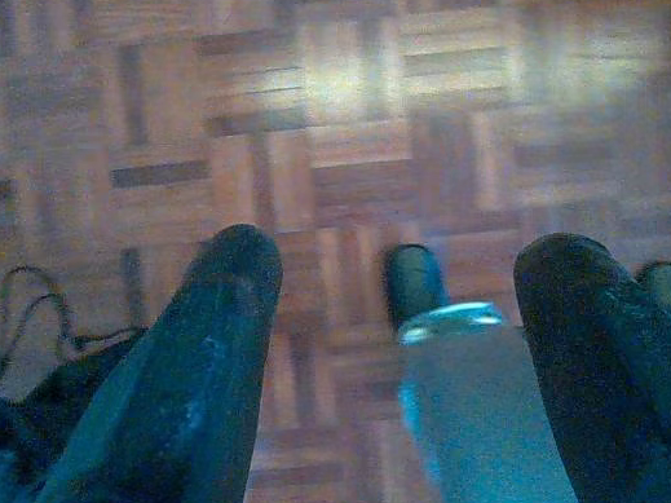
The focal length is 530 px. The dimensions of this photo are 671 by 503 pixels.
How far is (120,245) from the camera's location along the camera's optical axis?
27.45 inches

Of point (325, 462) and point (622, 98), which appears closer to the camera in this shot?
point (622, 98)

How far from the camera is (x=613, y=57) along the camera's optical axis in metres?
0.62

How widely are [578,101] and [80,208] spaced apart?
25.44 inches

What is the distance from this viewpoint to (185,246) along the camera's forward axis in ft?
2.27

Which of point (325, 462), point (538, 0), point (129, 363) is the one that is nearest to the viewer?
point (129, 363)

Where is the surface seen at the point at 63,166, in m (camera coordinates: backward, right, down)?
(-0.688, -0.349, -0.110)

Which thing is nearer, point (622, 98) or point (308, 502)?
point (622, 98)

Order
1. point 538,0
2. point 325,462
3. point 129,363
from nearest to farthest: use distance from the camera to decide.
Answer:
point 129,363
point 538,0
point 325,462

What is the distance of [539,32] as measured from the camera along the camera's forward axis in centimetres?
62.7

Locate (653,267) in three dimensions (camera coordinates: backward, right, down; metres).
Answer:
(-0.645, 0.400, 0.020)

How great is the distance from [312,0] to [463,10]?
18.6 centimetres

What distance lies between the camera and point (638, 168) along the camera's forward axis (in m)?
0.64

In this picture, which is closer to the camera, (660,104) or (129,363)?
(129,363)

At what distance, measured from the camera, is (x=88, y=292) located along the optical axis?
0.71 meters

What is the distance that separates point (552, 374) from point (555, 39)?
652 mm

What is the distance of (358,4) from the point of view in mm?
636

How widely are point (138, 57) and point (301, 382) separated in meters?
0.46

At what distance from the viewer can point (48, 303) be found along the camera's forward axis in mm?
714

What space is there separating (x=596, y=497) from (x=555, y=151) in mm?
642

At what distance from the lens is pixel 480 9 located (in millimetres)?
628

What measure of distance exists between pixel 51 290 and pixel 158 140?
0.804 ft

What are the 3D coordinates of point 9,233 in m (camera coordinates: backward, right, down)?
(-0.703, -0.424, -0.024)
